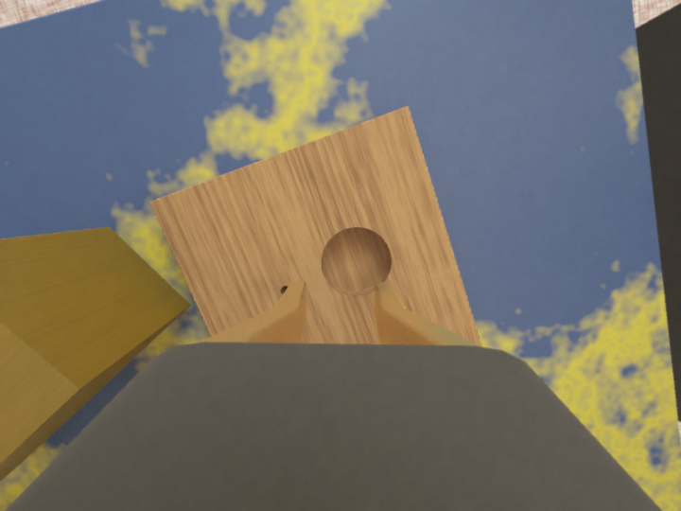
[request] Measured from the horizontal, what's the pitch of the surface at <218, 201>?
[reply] about 0°
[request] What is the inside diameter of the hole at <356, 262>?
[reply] about 0.03 m
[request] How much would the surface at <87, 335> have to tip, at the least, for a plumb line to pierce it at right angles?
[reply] about 90°
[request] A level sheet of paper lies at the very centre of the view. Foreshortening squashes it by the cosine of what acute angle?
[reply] about 9°
